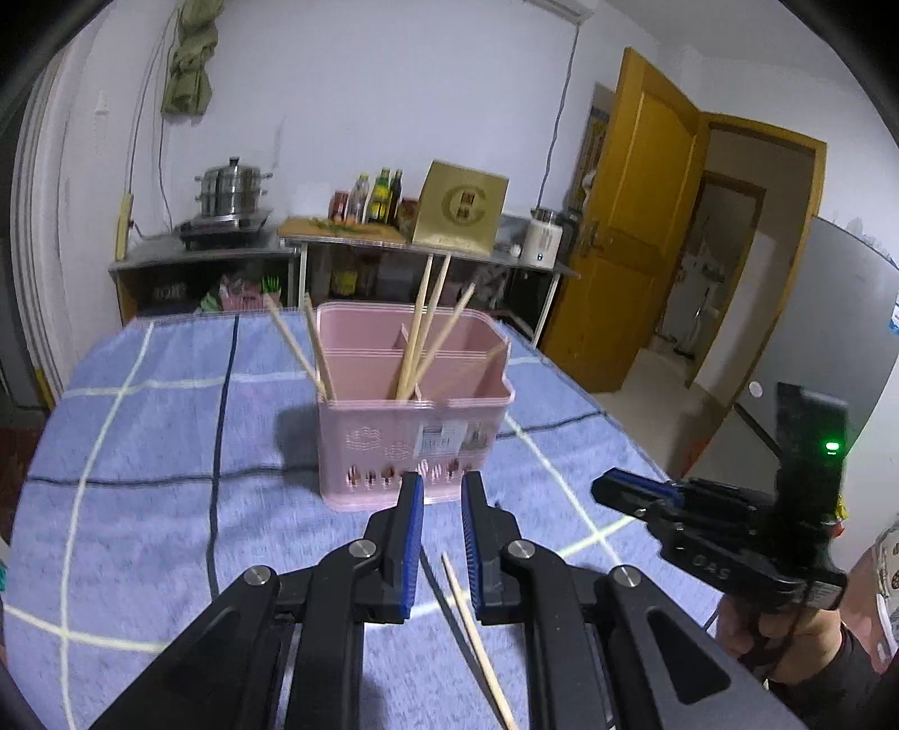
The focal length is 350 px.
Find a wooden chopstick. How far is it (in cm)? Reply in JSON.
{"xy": [444, 559], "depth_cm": 25.1}
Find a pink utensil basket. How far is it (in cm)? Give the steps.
Pixel: (441, 434)
Endpoints: (318, 406), (508, 404)
Apparent span = √((508 − 318)² + (406 − 404)²) = 190 px
Physical span ≈ 13.7 cm
Distance = focal length × physical span ÷ apparent span = 350 × 13.7 ÷ 190 = 25.2 cm
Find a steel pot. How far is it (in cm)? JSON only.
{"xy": [232, 188], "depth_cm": 87.6}
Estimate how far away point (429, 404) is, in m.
0.235
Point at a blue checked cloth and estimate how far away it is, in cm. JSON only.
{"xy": [173, 475], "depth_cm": 23.8}
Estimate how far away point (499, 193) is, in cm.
107.5
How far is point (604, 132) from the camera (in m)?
1.355
